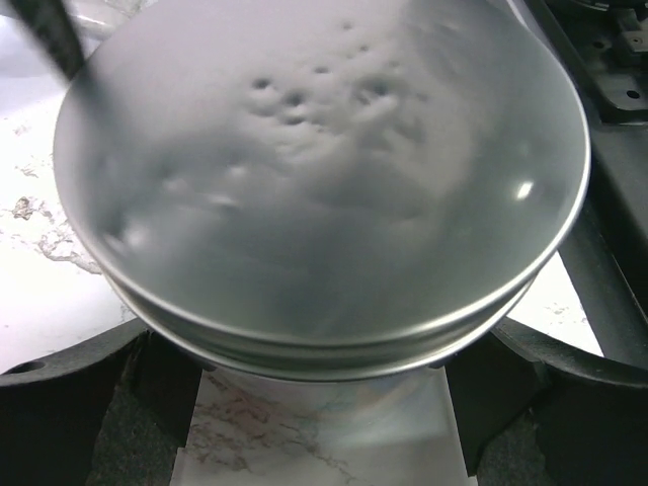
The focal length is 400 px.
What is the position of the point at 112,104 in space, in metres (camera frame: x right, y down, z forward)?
(-0.036, -0.023, 0.066)

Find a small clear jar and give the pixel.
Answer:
[324, 430]

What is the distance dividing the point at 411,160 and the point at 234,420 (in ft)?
0.37

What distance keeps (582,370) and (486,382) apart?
0.03 metres

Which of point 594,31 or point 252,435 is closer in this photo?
point 252,435

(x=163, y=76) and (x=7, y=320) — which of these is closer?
(x=163, y=76)

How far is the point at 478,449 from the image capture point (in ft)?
0.35

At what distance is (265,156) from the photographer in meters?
0.06

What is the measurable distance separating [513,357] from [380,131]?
0.190ft

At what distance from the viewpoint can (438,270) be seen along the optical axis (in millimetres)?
54

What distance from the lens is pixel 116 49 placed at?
71 millimetres

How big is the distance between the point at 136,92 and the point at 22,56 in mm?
225

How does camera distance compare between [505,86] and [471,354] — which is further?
[471,354]

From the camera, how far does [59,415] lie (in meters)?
0.06

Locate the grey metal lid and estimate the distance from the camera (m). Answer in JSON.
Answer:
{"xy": [324, 171], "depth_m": 0.061}

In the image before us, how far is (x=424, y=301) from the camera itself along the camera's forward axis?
0.05 m

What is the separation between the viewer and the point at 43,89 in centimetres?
21.0

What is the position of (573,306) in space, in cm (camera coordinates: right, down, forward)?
(9.6, 2.4, 15.5)

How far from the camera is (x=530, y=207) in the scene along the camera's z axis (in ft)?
0.18
